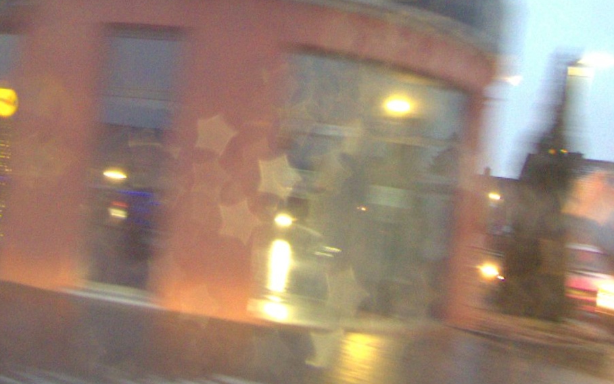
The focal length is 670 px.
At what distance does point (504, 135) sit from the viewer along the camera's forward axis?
9.17 m

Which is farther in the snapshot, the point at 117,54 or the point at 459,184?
the point at 459,184

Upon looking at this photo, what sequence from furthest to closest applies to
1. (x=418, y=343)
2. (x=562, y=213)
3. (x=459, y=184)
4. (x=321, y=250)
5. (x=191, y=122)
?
(x=562, y=213) > (x=321, y=250) > (x=459, y=184) > (x=418, y=343) > (x=191, y=122)

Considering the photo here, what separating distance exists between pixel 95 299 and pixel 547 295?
6.54 meters

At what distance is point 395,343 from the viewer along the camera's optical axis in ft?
24.7

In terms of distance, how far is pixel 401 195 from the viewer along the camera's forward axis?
811cm

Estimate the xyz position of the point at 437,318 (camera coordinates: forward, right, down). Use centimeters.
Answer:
(905, 166, 158)

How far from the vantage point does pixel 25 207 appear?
714 centimetres

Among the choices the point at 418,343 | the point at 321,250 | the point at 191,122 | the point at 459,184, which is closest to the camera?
the point at 191,122

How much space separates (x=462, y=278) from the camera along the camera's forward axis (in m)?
9.01

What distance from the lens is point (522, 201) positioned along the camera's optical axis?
35.1 feet

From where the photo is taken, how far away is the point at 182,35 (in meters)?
7.03

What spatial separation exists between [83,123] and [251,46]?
1975 mm

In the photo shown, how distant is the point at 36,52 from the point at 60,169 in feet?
4.31

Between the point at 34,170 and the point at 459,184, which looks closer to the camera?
the point at 34,170

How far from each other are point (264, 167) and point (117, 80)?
1860 millimetres

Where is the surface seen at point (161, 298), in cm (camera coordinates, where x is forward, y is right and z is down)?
(683, -152, 108)

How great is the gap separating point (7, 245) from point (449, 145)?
5468mm

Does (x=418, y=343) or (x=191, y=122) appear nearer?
(x=191, y=122)

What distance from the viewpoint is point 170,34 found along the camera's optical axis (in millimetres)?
7021

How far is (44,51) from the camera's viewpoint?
715cm

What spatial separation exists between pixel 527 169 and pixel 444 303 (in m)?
2.75

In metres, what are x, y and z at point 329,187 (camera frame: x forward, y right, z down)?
(9.78, 0.30, -0.06)
